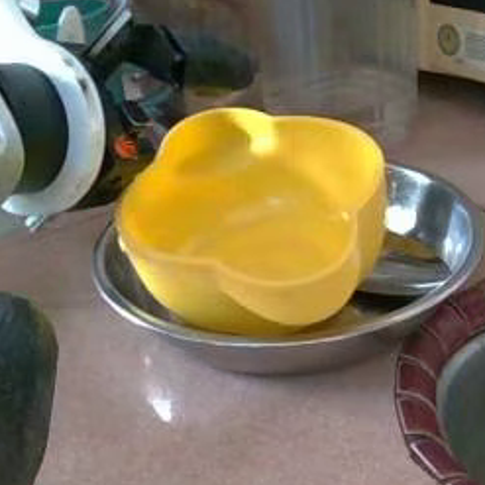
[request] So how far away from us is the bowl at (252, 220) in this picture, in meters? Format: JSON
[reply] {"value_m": 0.354}
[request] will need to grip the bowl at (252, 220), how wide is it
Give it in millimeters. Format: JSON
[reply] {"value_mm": 105}
